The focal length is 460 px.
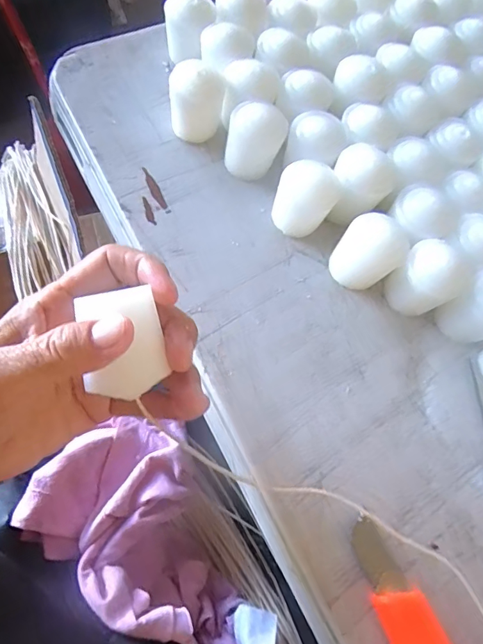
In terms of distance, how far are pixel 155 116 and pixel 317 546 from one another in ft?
0.998

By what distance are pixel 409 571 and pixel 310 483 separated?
0.066 m

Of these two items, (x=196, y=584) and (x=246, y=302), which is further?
(x=196, y=584)

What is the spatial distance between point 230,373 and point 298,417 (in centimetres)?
4.8

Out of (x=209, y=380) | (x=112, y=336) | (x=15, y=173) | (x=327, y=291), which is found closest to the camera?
(x=112, y=336)

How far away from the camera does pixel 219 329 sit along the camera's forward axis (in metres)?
0.287

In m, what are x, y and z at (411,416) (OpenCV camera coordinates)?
(0.103, 0.057, 0.288)

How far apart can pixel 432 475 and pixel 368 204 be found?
169mm

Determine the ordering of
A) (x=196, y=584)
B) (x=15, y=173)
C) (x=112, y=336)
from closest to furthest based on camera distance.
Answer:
(x=112, y=336)
(x=196, y=584)
(x=15, y=173)

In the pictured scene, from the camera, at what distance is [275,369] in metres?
0.285

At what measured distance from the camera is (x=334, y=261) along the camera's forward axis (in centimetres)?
30.7

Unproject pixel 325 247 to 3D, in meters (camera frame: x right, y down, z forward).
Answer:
(0.057, -0.052, 0.315)

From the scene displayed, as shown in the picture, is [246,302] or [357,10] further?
[357,10]

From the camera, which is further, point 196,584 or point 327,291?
point 196,584

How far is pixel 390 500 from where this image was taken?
0.888ft

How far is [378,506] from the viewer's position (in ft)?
0.881

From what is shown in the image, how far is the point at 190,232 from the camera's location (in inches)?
12.02

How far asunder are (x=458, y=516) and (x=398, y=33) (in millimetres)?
336

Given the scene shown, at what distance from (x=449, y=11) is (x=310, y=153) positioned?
19.5cm

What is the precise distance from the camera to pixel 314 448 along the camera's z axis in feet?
0.895

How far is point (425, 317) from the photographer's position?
12.26 inches

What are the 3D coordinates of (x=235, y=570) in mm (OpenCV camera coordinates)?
(-6, 214, 407)

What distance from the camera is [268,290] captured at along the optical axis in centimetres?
30.0
